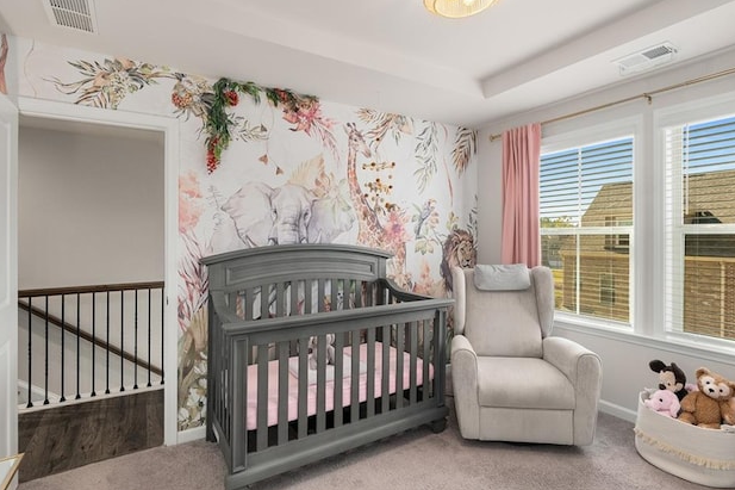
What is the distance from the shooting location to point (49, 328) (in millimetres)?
3633

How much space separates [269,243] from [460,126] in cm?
217

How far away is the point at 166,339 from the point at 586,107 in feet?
11.0

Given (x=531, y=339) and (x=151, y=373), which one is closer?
(x=531, y=339)

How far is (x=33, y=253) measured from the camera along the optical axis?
357 cm

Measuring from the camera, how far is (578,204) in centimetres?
299

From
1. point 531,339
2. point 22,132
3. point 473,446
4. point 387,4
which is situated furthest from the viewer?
point 22,132

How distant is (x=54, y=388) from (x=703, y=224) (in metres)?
5.54

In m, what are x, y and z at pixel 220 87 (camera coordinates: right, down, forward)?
(-0.94, -1.00, 2.40)

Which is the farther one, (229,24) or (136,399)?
(136,399)

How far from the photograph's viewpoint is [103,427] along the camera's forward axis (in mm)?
2533

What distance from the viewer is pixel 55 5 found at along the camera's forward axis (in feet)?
5.51

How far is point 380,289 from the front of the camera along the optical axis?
297 cm

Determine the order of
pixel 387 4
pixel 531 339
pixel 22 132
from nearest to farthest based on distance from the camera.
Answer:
pixel 387 4
pixel 531 339
pixel 22 132

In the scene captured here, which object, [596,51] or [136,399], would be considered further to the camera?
[136,399]

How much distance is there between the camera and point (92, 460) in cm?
215

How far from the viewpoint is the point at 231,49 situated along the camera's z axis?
209cm

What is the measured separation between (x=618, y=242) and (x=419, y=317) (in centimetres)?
160

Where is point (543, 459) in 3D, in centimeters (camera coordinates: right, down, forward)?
(99, 121, 214)

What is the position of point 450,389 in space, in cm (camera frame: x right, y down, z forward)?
(70, 121, 318)

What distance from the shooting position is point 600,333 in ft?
9.12

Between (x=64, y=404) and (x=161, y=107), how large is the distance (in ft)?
7.73

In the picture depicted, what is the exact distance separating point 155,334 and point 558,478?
3881 millimetres
